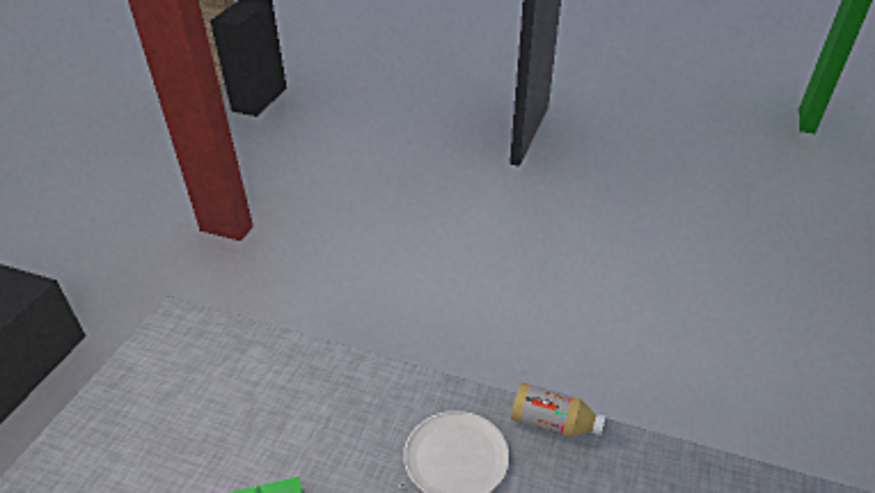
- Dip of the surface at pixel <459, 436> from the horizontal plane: 1°
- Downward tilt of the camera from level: 41°
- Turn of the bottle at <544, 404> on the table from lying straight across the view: 20°
